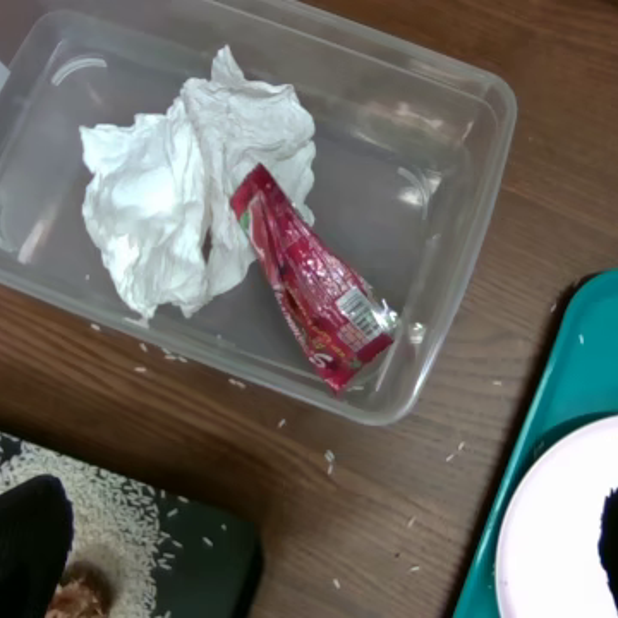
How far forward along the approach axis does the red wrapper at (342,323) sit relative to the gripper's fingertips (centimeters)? Still 23.4 cm.
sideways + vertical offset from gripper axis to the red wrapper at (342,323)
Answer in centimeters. You'd move 0.2 cm to the right and 8.6 cm down.
